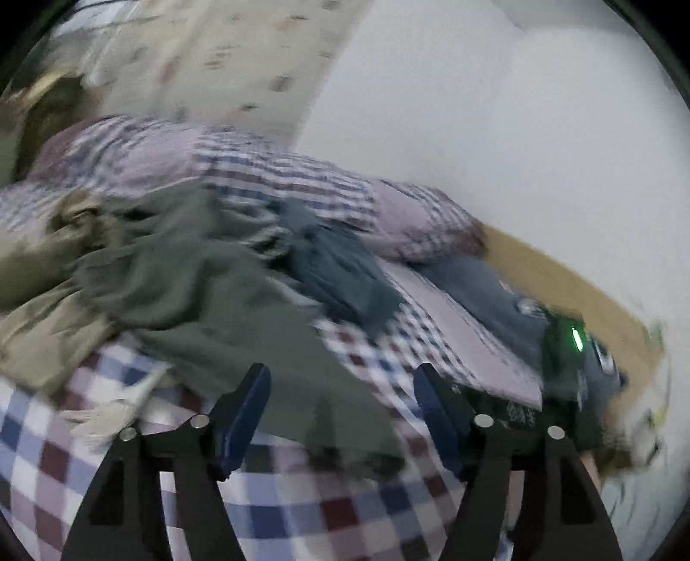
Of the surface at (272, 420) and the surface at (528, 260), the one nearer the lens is the surface at (272, 420).
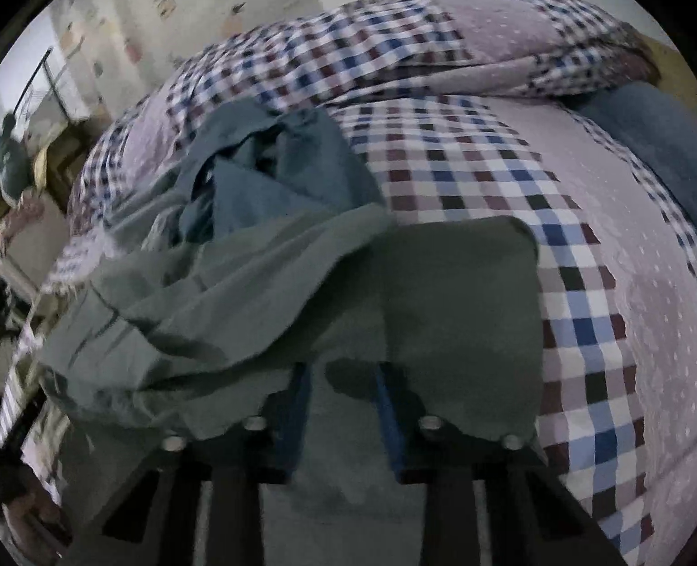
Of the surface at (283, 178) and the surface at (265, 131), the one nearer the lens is the surface at (283, 178).
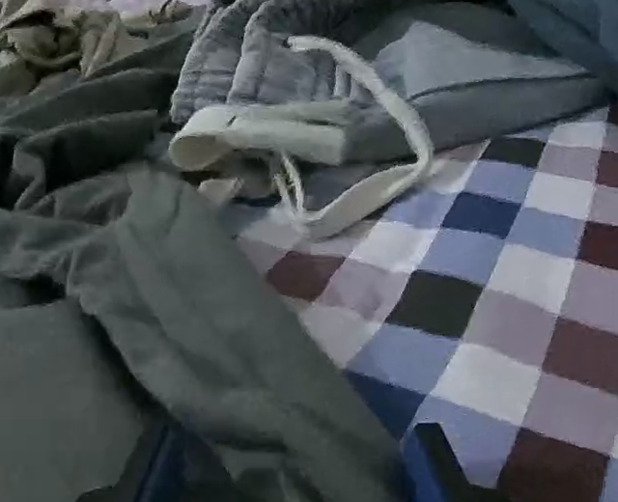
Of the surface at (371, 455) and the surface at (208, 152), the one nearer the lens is the surface at (371, 455).
